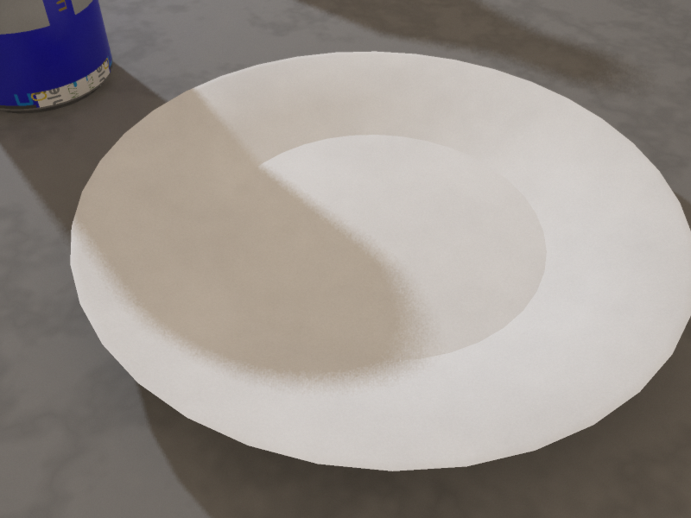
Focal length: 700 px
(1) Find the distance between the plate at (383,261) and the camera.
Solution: 26 centimetres.
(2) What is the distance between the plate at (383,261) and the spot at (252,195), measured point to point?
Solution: 7 centimetres.
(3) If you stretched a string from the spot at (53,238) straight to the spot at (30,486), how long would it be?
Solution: 11 centimetres.
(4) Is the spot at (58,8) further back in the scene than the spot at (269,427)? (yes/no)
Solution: Yes.
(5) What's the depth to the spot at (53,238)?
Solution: 28 centimetres.
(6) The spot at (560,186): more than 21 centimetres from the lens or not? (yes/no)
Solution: Yes.
